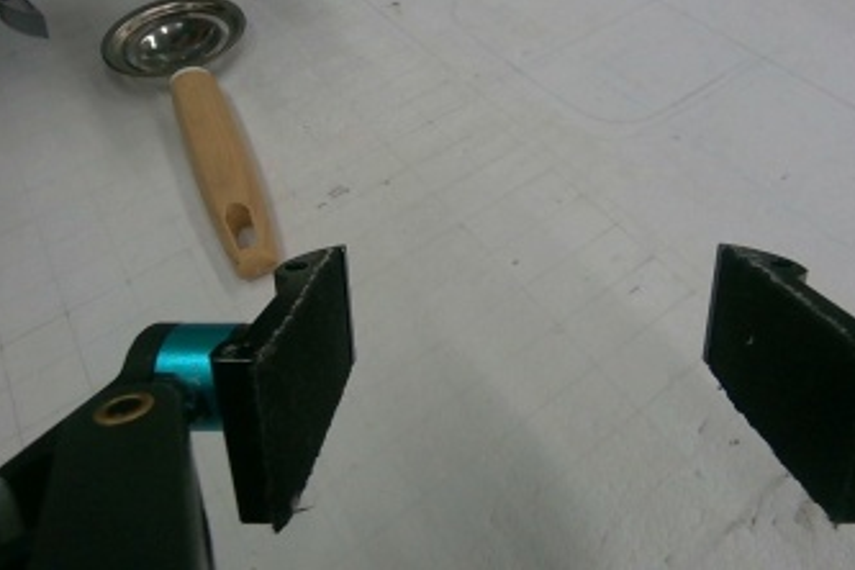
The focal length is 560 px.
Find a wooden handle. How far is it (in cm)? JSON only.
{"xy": [224, 170], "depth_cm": 22.6}
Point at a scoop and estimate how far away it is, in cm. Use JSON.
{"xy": [183, 29], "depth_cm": 30.4}
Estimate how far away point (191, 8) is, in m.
0.312
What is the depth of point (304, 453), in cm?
8.1
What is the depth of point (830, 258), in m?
0.204
